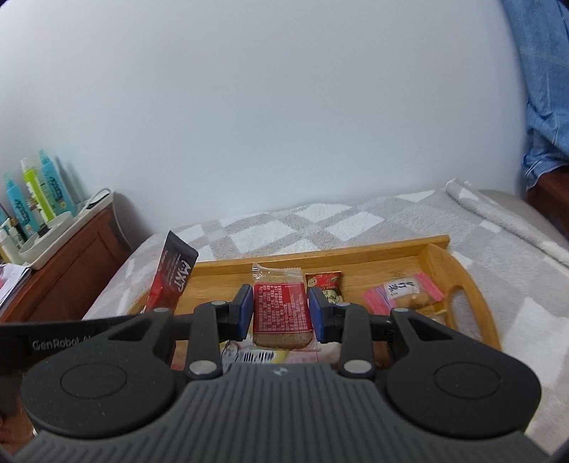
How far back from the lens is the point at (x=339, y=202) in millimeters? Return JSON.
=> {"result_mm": 521}
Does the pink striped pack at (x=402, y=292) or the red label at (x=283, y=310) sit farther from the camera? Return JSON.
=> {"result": "pink striped pack"}
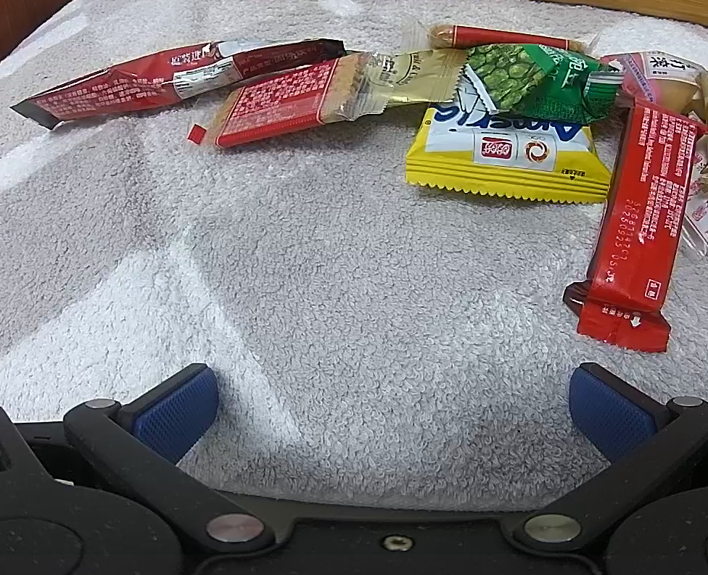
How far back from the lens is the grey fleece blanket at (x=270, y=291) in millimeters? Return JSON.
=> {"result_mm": 170}
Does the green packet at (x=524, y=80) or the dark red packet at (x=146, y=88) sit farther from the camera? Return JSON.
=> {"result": "dark red packet"}
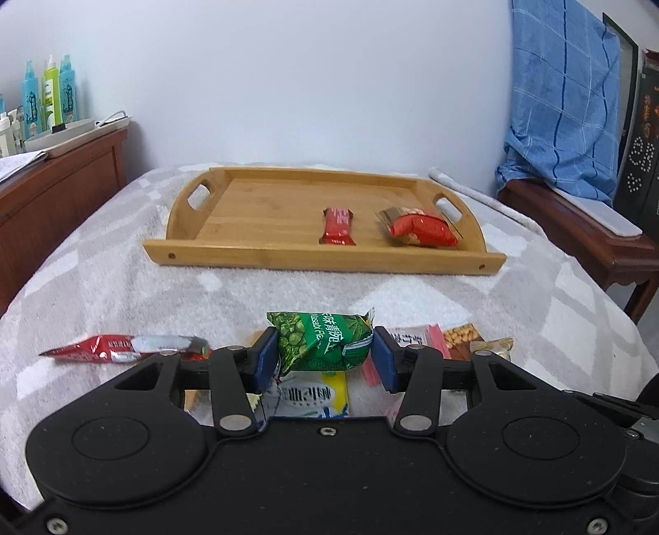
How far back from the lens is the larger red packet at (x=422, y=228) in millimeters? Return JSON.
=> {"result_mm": 317}
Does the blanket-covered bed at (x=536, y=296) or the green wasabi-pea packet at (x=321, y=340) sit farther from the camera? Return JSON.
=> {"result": "blanket-covered bed"}
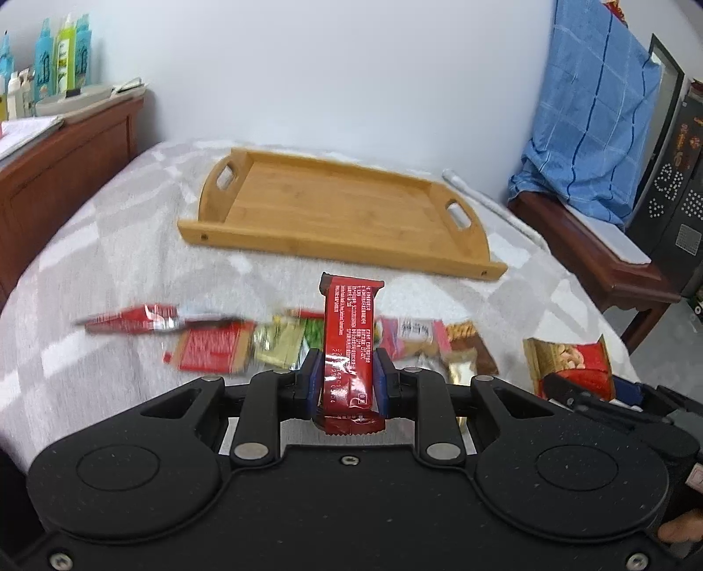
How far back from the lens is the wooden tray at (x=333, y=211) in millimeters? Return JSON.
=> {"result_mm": 420}
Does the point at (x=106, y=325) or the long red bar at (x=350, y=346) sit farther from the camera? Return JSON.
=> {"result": "point at (x=106, y=325)"}
